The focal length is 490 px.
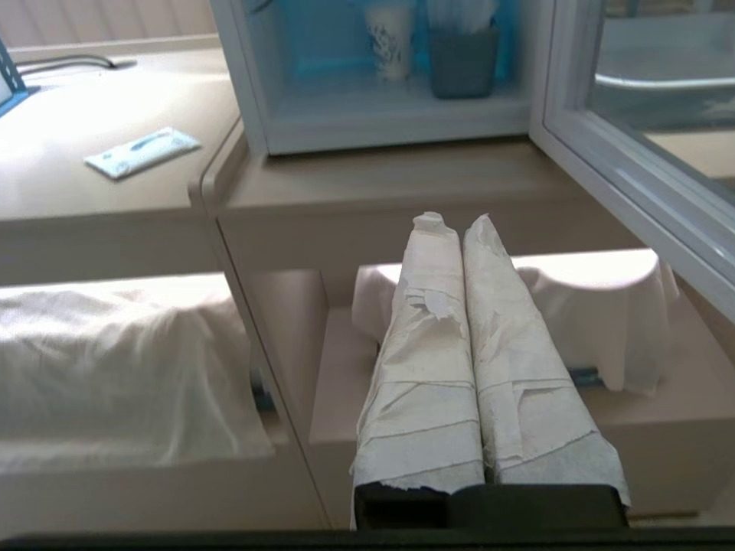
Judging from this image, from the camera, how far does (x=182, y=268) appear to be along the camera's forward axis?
0.643 meters

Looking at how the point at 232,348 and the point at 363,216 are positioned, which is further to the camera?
the point at 232,348

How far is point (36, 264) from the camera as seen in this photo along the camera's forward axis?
2.102 ft

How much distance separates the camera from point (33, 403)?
95.5 centimetres

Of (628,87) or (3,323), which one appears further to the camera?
(3,323)

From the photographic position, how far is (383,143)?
619 millimetres

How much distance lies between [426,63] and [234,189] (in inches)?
12.39

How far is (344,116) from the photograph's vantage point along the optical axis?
60.8cm

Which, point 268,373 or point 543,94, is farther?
point 268,373

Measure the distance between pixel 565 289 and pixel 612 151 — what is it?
37.0cm

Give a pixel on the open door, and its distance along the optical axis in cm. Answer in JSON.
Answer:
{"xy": [690, 199], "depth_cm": 36.0}

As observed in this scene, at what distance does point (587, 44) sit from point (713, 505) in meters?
1.136

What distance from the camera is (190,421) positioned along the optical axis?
35.75 inches

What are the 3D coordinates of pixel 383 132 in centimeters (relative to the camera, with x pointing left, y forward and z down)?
(-2.0, 61.1, -17.5)

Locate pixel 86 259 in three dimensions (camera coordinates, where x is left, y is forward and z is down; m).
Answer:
(0.337, 0.633, -0.019)

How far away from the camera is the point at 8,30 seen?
1135 mm

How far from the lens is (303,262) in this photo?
0.622 meters

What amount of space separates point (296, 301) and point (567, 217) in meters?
0.481
